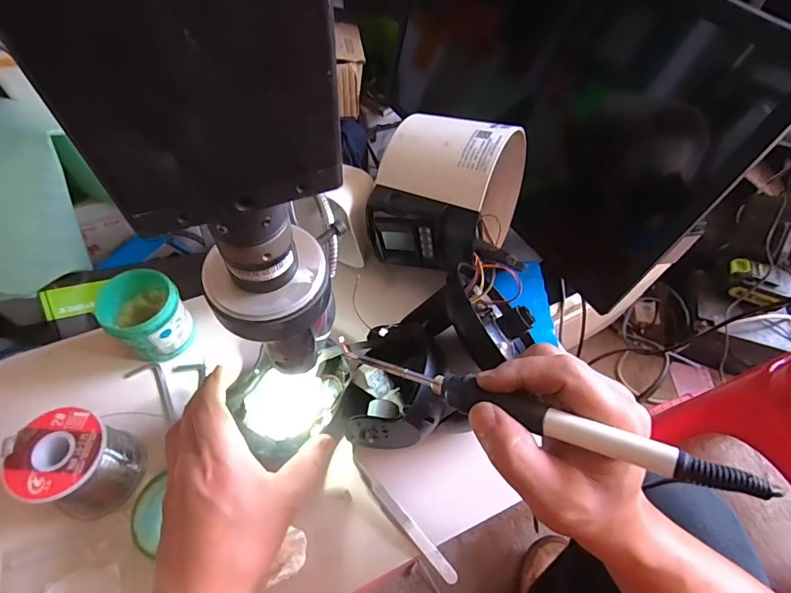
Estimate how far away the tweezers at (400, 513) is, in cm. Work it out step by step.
Opposite edges: (352, 457), (456, 582)
Actual size across the view ~ 12.8 cm
Size in the image = sqrt((456 - 352)**2 + (582 - 457)**2) = 163 px
Focal length ~ 430 px
Distance = focal length * actual size / size in the image = 430 * 12.8 / 163 = 33.8 cm
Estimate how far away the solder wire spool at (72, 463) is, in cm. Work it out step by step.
Opposite edges: (0, 463), (146, 463)
Actual size across the view ~ 11.0 cm
Size in the image = 146 - 0 = 146 px
Distance = focal length * actual size / size in the image = 430 * 11.0 / 146 = 32.4 cm
